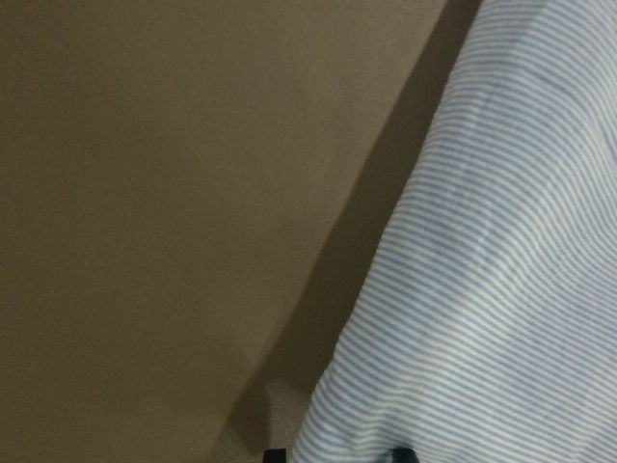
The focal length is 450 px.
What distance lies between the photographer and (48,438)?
5.44 inches

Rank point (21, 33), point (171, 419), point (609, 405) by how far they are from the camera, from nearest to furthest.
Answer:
point (21, 33)
point (171, 419)
point (609, 405)

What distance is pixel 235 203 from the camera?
0.485 ft

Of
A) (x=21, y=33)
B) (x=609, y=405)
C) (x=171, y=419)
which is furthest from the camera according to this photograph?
(x=609, y=405)

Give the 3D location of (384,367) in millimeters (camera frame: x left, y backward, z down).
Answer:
(-23, -138, 41)

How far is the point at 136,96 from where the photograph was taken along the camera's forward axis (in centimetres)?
13.7

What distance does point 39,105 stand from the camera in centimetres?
13.0

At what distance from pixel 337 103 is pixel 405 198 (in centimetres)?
4.0

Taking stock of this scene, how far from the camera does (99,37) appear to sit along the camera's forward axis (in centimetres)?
13.3

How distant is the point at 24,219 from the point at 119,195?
0.027 metres

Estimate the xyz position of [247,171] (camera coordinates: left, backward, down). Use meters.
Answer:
(0.020, -0.148, -0.021)

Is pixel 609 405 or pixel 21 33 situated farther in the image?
pixel 609 405

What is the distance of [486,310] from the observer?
0.473ft

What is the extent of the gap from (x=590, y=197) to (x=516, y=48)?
5.8 centimetres

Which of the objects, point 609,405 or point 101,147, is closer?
point 101,147

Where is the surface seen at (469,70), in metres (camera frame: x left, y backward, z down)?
(-0.053, -0.148, -0.054)

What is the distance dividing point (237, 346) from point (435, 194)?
83 mm

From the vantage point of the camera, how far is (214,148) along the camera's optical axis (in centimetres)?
14.5

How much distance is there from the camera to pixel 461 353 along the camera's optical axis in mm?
144

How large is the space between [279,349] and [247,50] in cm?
10.1

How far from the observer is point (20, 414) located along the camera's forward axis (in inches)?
5.33

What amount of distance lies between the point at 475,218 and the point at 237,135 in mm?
80
